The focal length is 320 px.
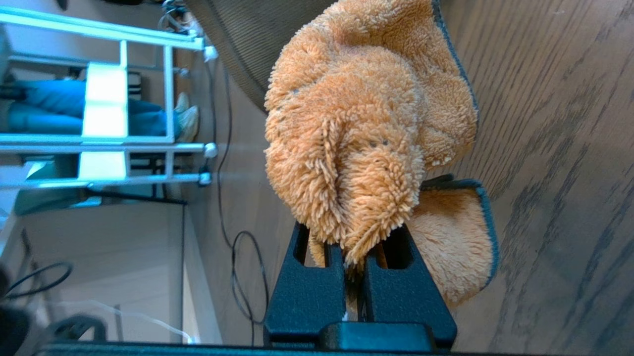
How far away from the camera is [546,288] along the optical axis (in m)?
0.240

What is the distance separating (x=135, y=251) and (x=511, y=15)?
209.9cm

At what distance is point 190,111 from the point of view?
1466 millimetres

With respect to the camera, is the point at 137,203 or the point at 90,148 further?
the point at 137,203

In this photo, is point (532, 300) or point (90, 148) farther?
point (90, 148)

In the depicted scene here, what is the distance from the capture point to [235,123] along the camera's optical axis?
95.0 cm

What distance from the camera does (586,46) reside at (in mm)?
207

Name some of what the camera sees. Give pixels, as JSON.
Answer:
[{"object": "cloth", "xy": [361, 123]}]

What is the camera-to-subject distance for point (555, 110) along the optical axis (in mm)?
226

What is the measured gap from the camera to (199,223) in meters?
1.517

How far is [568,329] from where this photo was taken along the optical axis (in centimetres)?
22.9

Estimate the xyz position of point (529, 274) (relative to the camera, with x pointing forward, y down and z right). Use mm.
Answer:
(250, 76, 168)

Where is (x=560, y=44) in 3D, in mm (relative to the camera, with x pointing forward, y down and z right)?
(220, -95, 170)

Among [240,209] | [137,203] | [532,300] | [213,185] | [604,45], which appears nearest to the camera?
[604,45]

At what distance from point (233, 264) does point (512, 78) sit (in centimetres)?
93.3

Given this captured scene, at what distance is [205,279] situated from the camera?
1.430 m

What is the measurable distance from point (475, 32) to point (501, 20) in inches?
0.90

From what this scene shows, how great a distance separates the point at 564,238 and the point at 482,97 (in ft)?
0.425
